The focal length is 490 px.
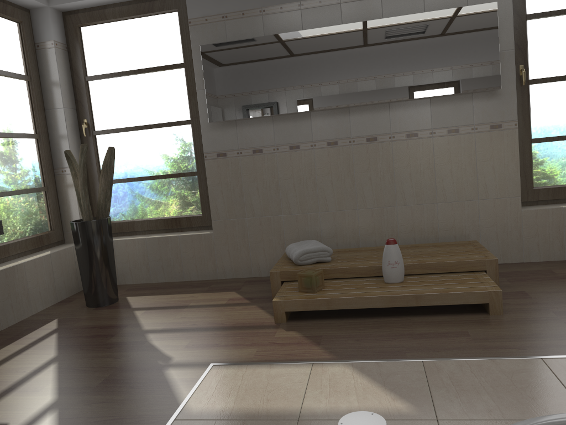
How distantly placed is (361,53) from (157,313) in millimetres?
2381

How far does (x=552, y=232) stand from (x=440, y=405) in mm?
2381

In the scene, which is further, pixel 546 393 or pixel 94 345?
pixel 94 345

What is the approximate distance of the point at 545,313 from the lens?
264 centimetres

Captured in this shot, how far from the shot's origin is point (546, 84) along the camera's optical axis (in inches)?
146

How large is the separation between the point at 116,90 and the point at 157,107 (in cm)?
40

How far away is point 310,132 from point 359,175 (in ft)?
1.68

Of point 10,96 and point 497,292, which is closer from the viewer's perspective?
point 497,292

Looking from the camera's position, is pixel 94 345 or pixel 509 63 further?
pixel 509 63

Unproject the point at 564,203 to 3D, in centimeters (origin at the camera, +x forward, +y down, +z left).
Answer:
(378, -7, -217)

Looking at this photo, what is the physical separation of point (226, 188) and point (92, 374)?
6.41 feet

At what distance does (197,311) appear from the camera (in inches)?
130

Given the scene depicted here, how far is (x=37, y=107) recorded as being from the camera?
13.5 feet

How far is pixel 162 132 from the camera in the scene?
168 inches

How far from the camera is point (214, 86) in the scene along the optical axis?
3.86 m

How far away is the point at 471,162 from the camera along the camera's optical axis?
369 centimetres

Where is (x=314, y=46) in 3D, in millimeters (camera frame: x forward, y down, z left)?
(3694, -1252, -240)

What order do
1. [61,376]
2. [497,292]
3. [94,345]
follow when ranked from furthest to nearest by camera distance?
1. [94,345]
2. [497,292]
3. [61,376]

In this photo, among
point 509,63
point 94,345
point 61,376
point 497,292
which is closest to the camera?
point 61,376

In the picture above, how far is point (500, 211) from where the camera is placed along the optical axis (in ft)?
12.1

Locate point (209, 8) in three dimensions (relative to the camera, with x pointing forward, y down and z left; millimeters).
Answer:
(3878, -1616, 584)

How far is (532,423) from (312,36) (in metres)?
2.95

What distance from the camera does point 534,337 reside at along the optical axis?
2.34 m
